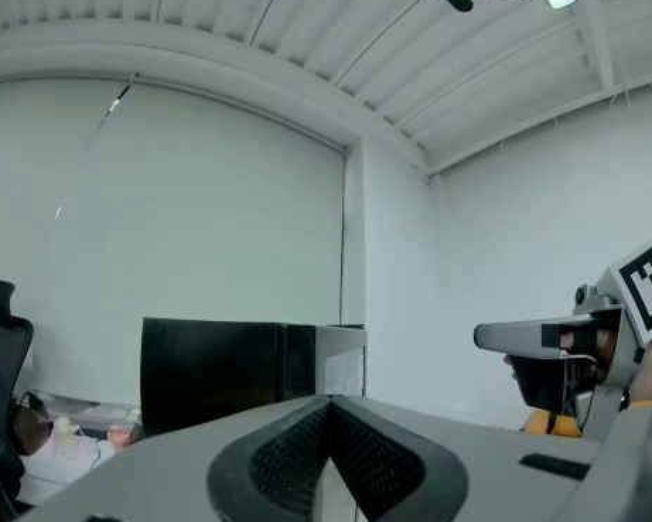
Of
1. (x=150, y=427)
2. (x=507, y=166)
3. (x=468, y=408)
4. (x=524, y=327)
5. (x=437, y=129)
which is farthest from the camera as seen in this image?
(x=437, y=129)

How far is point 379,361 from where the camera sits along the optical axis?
48.53 inches

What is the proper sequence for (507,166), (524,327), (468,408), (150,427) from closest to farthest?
(524,327), (150,427), (468,408), (507,166)

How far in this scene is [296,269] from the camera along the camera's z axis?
1.34 meters

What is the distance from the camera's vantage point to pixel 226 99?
1.32m

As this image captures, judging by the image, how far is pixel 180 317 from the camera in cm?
91.2

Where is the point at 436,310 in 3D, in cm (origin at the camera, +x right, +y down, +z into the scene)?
(96.8, 41.8, 170.4)

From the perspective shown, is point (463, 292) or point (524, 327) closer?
point (524, 327)

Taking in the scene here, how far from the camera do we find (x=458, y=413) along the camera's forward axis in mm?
1320

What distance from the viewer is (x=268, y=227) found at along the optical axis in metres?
1.30

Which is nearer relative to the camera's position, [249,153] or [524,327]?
[524,327]

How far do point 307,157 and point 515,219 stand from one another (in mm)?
1758

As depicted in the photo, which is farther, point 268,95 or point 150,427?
point 268,95

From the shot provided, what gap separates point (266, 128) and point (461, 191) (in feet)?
6.07

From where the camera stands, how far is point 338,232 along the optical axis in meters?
1.61

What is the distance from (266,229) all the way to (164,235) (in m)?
0.58

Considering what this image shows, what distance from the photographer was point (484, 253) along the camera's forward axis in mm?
1597

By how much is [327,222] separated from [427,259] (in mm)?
954

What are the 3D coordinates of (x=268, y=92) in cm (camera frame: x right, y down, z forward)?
(-41.4, -123.6, 134.2)

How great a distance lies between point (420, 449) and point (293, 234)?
1.38 meters

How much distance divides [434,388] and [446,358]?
0.30 meters

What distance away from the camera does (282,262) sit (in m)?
1.30

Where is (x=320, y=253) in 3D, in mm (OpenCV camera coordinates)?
(-39, -50, 1473)
